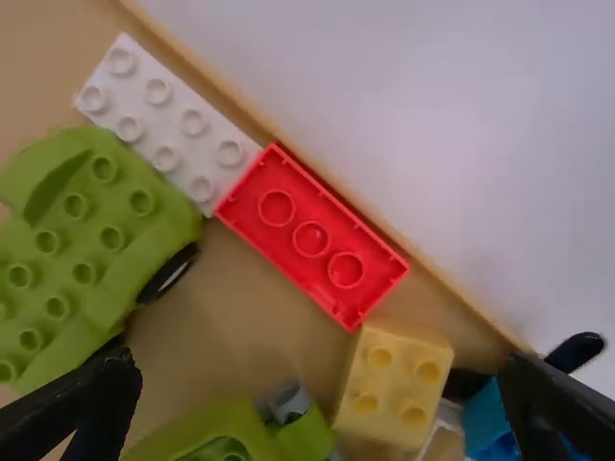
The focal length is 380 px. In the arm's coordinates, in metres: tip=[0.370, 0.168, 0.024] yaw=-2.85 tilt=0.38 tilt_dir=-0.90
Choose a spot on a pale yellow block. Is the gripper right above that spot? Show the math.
Pale yellow block: pixel (400, 362)
Going straight down, the gripper lands at: (332, 320)
Offset right in the image ~ 0.023 m
Offset up in the image ~ -0.012 m
Image right, in the arm's axes = (cos(yaw), sin(yaw)) = (cos(-2.85), sin(-2.85)) = (-0.958, -0.287)
Image up, in the arm's axes = (-sin(yaw), cos(yaw)) = (0.287, -0.958)
Move = offset right * image right + offset up * image up = 0.023 * (-0.958, -0.287) + (-0.012) * (0.287, -0.958) = (-0.025, 0.005) m
Goal = tip + move = (0.370, 0.168) + (-0.025, 0.005) = (0.345, 0.173) m
Distance to move = sqrt((-0.025)**2 + 0.005**2) = 0.025 m
Lined up (within 0.02 m)? 0.025 >= 0.02, so no
